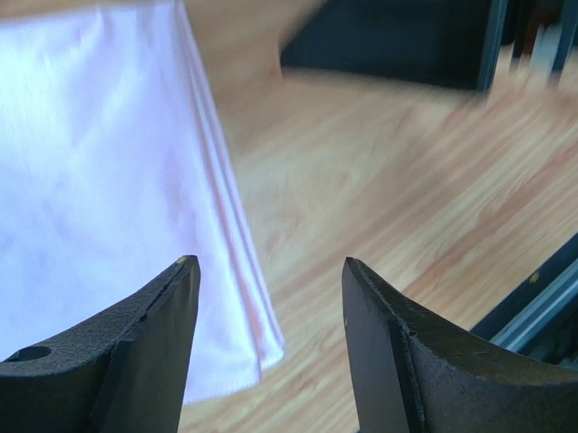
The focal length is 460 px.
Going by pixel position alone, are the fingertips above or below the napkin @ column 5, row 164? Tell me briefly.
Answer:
In the 2D image, the fingertips are below the napkin @ column 5, row 164.
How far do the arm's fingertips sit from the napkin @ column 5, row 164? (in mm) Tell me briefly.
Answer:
approx 188 mm
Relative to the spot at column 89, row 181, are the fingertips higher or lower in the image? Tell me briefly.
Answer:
The fingertips are lower in the image.
